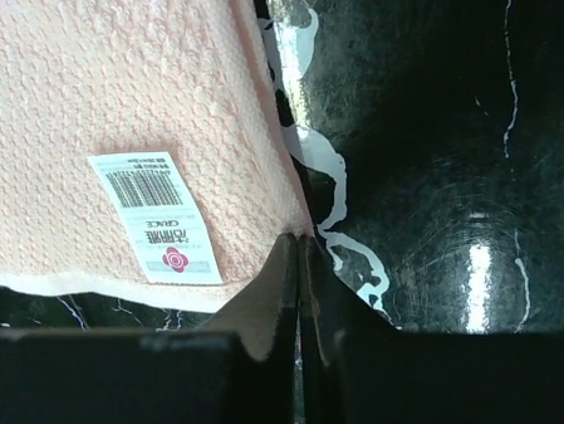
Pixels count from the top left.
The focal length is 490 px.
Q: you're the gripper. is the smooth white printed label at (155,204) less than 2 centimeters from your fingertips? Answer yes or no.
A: no
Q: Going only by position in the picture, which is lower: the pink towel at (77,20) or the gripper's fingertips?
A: the gripper's fingertips
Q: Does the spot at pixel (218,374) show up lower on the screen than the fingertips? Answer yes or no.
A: yes
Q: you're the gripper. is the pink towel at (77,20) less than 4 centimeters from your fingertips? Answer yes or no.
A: no
